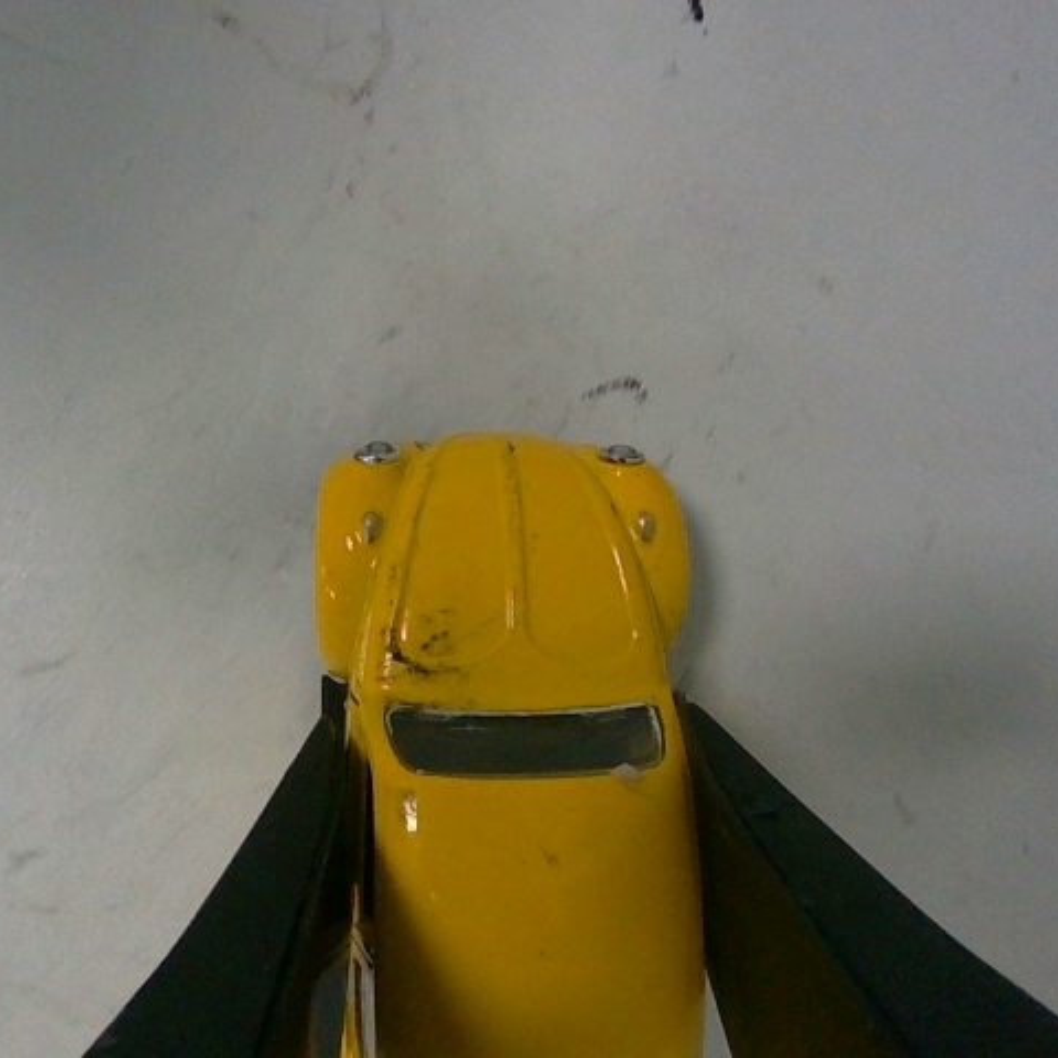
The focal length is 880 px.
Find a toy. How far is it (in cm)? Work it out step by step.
Position in the image: (514, 728)
Endpoints: (354, 755), (682, 742)
Apparent span = √((682 − 354)² + (755 − 742)²) = 328 px
Real span ≈ 3.3 cm
Distance from the camera = focal length × real span / apparent span = 880 × 3.3 / 328 = 8.9 cm
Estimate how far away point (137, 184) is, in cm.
12.2
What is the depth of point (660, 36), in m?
0.136
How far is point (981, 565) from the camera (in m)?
0.133
